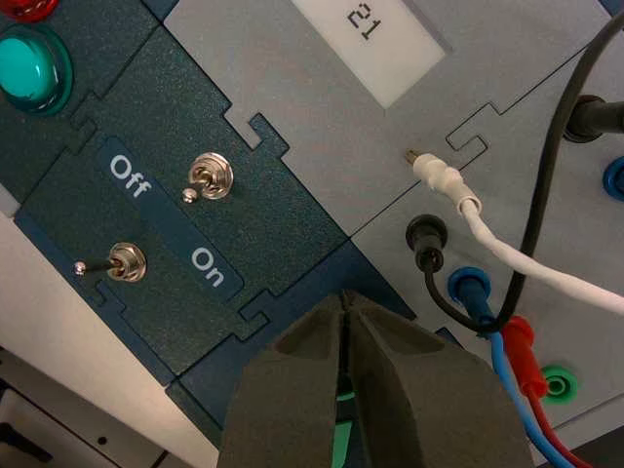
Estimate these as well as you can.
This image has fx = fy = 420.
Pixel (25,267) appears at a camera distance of 0.298 meters.
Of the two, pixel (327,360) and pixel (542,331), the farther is pixel (542,331).
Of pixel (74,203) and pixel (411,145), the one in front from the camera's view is pixel (411,145).
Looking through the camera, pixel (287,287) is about 0.157 meters away.
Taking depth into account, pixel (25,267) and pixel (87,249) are 0.167 meters apart.
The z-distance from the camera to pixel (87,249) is 0.174 meters.
